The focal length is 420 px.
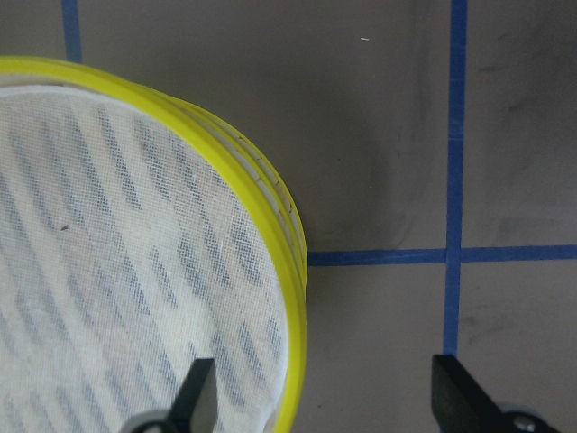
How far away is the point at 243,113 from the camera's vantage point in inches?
10.47

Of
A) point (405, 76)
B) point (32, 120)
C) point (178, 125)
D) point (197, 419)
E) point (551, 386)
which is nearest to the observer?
point (197, 419)

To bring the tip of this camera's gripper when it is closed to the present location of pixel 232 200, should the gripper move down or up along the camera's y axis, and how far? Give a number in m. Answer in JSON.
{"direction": "up", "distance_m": 0.066}

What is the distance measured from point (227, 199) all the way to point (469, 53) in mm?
181

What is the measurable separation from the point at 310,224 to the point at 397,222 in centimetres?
5.7

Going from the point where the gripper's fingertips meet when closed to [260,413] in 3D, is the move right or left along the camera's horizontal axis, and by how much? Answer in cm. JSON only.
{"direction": "left", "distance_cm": 2.7}

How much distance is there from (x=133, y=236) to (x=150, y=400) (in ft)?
0.271

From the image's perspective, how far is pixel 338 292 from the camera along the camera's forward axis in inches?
11.19

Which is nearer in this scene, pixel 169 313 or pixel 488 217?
pixel 169 313

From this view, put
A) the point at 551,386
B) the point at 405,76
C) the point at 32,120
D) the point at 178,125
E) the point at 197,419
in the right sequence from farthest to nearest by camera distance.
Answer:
the point at 551,386 → the point at 405,76 → the point at 32,120 → the point at 178,125 → the point at 197,419

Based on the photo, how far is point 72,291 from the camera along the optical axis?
0.198 m

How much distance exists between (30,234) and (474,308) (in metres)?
0.268

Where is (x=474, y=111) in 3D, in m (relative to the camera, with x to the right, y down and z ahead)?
(0.114, -0.065, 0.263)

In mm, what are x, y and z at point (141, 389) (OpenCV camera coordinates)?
(-75, 86, 205)

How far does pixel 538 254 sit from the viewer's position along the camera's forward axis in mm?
277

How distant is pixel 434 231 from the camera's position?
276 millimetres

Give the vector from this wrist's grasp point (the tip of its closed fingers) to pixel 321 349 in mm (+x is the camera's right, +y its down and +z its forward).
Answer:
(8, 35, 131)

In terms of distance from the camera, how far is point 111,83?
0.479 feet

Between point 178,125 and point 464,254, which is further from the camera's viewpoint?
point 464,254

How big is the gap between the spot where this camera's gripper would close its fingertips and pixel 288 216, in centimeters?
7.7

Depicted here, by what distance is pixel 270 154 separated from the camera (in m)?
0.270

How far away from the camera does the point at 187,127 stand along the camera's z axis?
0.147 m

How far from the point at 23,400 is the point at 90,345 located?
4.7 centimetres

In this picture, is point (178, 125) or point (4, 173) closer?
point (178, 125)

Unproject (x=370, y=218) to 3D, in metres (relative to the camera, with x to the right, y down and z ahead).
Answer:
(0.051, 0.003, 0.275)

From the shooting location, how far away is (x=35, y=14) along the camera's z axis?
0.259 metres
